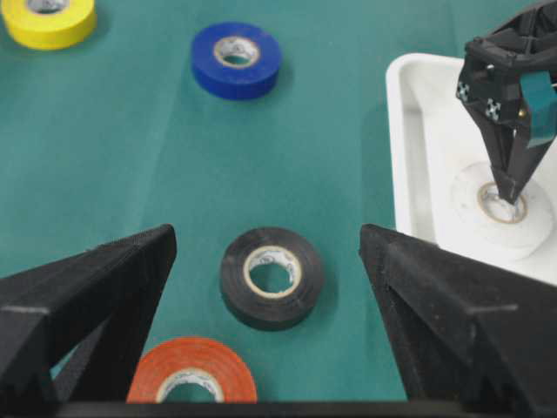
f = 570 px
| point column 170, row 62 z distance from camera (cm) | 46 |
| point column 453, row 43 camera range (cm) | 53 |
| farther one between point column 339, row 75 and point column 408, row 162 | point column 339, row 75 |
| range delta point column 337, row 118 minus point column 171, row 287 (cm) | 10 |
| distance camera to point column 287, row 35 (cm) | 50 |
| straight-line distance point column 408, row 162 to point column 339, row 75 (cm) | 12 |
| estimated 3D distance, point column 337, row 118 to point column 453, row 43 (cm) | 16 |
